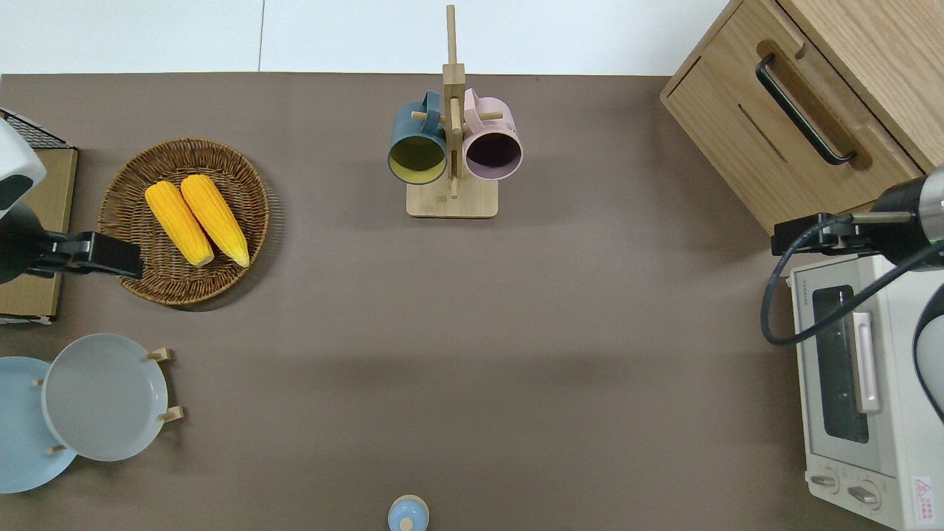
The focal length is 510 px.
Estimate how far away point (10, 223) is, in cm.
38.8
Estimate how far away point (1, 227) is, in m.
0.378
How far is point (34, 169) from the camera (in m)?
0.356
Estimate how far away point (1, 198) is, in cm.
35.3
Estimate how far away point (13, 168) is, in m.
0.349
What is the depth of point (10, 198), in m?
0.358
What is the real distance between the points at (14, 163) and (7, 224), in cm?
6.5
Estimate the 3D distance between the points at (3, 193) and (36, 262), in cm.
10.9
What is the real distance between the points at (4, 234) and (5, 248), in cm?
1.0
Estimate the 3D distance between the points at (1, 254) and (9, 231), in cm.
1.8
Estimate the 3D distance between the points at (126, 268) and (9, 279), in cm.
8.1
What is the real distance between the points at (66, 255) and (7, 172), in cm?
10.9
